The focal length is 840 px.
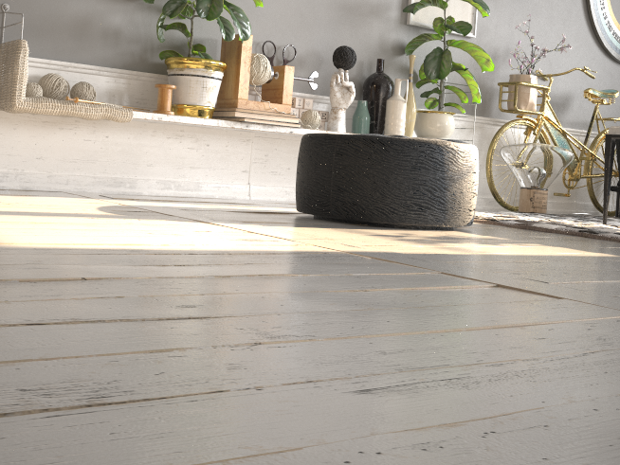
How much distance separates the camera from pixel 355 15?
4.75 meters

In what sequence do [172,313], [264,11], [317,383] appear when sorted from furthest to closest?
[264,11], [172,313], [317,383]

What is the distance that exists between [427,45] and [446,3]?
1.05 ft

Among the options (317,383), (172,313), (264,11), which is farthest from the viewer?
(264,11)

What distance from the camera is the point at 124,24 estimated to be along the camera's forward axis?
3.92 m

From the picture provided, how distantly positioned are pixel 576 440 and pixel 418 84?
14.4ft

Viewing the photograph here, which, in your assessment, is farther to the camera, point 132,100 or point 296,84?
point 296,84

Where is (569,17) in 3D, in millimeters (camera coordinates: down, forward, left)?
(-1518, 5886, -1830)

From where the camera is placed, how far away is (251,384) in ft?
2.77

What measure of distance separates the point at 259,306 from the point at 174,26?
2.83m

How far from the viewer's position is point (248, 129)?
4.05 metres

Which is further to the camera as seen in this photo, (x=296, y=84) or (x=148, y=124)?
(x=296, y=84)

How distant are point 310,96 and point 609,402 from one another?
3.83m

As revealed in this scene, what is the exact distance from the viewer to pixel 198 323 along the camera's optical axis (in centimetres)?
112

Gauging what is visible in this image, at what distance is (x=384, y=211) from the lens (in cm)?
310

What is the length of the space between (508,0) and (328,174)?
295cm

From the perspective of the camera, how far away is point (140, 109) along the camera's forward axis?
3881mm

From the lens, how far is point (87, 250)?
177 centimetres

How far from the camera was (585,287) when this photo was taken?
1.84 m

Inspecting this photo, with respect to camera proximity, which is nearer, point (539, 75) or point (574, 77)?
point (539, 75)

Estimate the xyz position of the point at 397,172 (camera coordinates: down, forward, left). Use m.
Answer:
(-0.22, 3.08, -0.32)

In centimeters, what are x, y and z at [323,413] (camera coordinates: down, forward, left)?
(16, 77, -1)

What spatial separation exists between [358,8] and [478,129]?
48.4 inches
